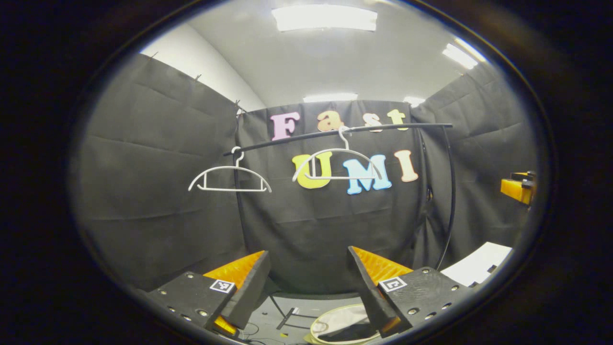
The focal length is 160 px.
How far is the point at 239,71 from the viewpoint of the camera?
208.4cm

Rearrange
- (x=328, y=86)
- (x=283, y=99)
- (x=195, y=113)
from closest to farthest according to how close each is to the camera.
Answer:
1. (x=195, y=113)
2. (x=328, y=86)
3. (x=283, y=99)

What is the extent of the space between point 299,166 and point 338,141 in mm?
419

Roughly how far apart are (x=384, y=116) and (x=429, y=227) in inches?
46.52

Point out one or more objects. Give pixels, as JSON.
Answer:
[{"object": "white sheet", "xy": [479, 268]}, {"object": "round hamper", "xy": [342, 328]}, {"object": "black rail", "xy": [334, 132]}]

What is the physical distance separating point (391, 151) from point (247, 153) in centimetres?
129.6

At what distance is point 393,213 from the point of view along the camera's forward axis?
103.3 cm

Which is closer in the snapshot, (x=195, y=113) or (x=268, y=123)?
(x=195, y=113)

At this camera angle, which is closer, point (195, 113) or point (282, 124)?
point (195, 113)

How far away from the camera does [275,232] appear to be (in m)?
1.157

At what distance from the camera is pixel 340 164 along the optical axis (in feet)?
4.110

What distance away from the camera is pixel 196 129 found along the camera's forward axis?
0.887 metres

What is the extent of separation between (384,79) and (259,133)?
2543mm

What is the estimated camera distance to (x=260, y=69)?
83.46 inches

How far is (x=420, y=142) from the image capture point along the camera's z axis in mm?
1021

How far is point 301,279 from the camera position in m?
1.046

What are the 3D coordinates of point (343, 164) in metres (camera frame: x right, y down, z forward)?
(0.316, -0.100, 1.246)

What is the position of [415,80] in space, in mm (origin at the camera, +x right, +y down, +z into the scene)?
(2015, -1966, 1724)
